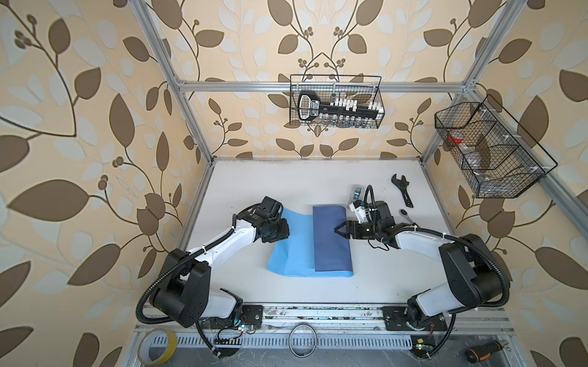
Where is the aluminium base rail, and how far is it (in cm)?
(287, 324), 74.4 cm
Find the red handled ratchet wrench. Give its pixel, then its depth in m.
(403, 212), 1.002 m
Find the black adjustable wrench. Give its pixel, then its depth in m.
(402, 183), 1.110 m
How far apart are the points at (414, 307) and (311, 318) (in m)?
0.33
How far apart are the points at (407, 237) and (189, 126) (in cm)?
103.1
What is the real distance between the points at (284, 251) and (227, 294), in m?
0.28
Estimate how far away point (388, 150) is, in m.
1.21
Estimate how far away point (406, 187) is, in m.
1.10
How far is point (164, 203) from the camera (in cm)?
89.2
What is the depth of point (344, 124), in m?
0.90
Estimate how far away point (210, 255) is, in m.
0.47
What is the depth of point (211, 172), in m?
1.19
